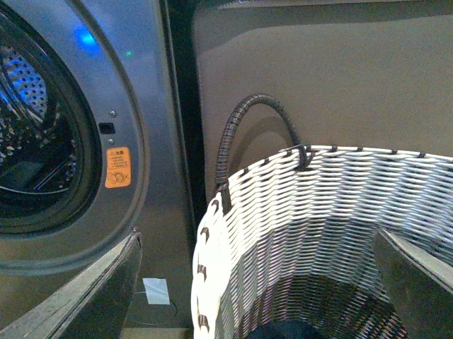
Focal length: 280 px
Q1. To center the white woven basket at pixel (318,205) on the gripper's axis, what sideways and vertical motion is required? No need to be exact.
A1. 124 mm right; 176 mm down

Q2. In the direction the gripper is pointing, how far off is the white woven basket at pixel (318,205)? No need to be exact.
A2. 255 mm

